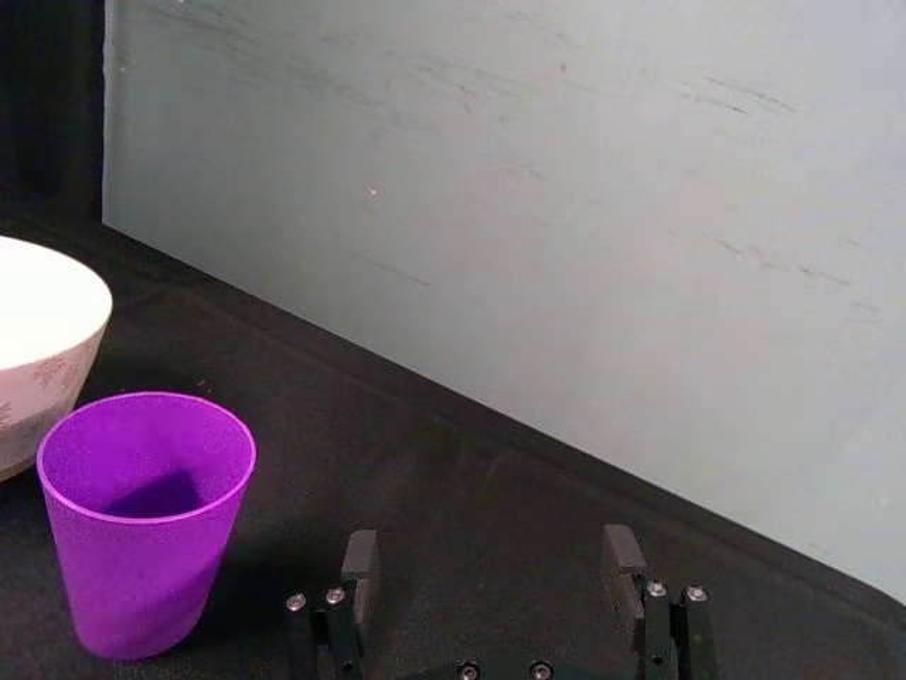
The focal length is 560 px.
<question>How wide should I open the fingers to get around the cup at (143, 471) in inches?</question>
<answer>2.2 inches</answer>
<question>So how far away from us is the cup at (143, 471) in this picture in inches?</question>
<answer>8.5 inches</answer>
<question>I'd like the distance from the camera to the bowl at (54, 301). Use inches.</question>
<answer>11.4 inches</answer>
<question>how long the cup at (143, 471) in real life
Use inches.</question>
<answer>3.8 inches</answer>
